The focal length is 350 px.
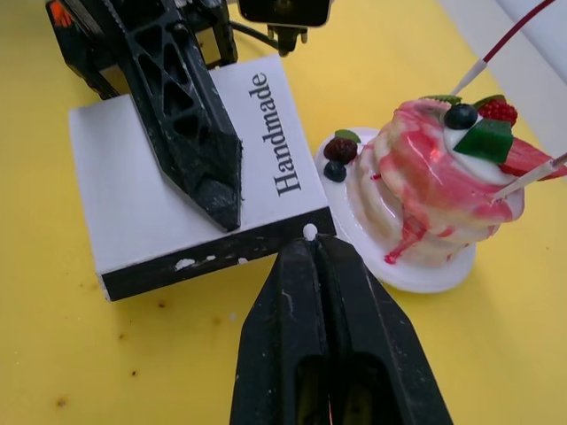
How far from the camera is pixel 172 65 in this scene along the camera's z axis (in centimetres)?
11.8

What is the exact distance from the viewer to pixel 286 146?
125mm

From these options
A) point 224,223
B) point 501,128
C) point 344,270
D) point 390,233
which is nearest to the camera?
point 344,270

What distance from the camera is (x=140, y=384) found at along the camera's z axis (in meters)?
0.132

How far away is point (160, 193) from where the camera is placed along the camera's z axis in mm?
118

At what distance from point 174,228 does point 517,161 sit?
0.514 ft

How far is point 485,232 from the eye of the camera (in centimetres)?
17.6

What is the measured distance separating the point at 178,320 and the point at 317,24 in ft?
0.494

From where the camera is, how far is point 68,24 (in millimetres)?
121

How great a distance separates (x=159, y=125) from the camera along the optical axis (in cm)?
11.4

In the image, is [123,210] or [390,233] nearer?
[123,210]

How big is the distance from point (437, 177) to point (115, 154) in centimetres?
13.9

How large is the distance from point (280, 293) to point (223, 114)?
0.071 meters

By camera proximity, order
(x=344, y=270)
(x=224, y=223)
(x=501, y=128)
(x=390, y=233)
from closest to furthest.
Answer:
1. (x=344, y=270)
2. (x=224, y=223)
3. (x=501, y=128)
4. (x=390, y=233)

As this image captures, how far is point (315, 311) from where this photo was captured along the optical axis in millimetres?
65

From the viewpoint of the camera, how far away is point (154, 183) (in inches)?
4.67

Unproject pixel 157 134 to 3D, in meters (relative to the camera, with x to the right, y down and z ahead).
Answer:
(-0.044, -0.026, 0.116)

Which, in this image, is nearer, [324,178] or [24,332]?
[24,332]

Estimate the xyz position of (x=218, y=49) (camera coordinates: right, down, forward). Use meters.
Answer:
(-0.028, -0.067, 0.142)

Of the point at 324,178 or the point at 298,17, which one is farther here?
the point at 324,178

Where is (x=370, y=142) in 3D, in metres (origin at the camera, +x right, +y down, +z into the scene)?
(0.051, -0.040, 0.205)

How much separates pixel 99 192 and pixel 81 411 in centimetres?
7.9

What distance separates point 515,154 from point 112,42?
0.586 ft
